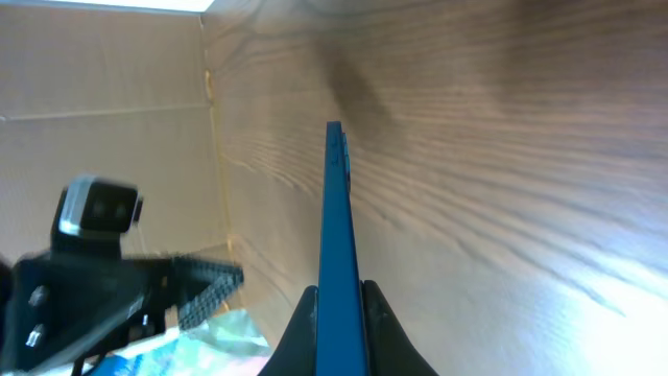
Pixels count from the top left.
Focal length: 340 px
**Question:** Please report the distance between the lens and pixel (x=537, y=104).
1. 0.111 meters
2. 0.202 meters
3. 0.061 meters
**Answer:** 2

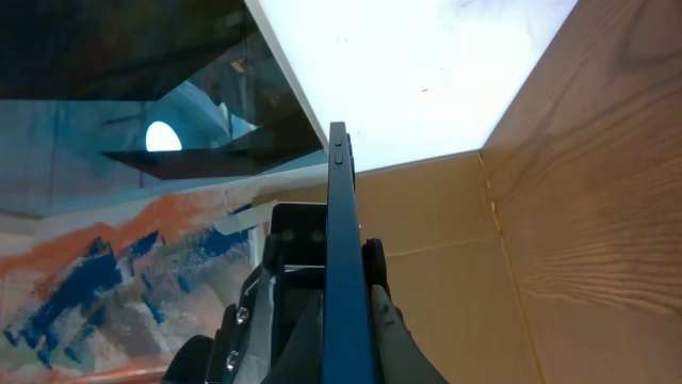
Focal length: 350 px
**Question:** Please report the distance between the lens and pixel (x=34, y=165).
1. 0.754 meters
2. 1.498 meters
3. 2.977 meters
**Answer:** 1

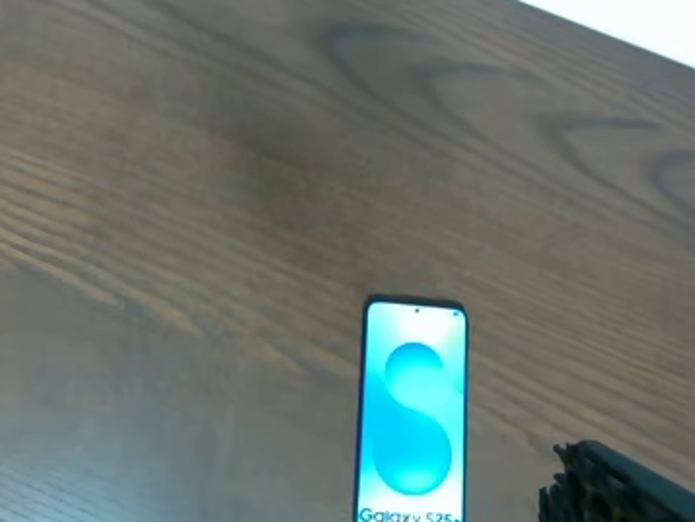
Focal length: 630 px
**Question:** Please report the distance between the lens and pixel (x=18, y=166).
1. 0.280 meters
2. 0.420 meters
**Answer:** 2

